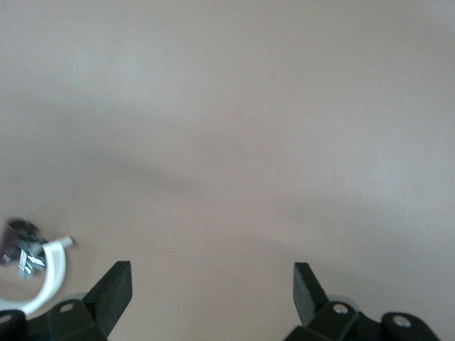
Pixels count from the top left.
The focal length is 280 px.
lateral gap from the gripper to the white curved clip located at [54, 249] ... left: 23.7 centimeters
remaining gripper advance to the white curved clip located at [54, 249] ... 21.6 centimeters
